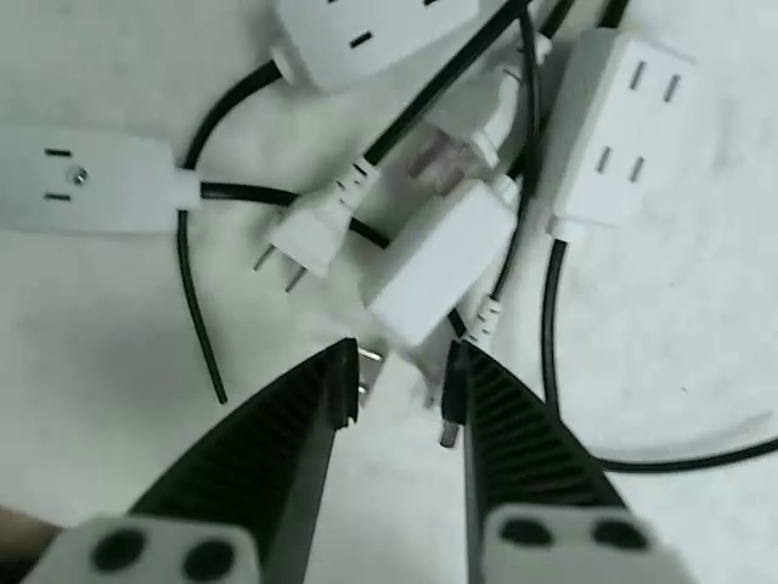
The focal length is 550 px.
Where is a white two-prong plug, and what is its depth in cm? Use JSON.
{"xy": [309, 234], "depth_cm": 17.1}
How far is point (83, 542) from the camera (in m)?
0.07
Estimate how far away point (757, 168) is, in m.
0.17
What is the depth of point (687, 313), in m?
0.19
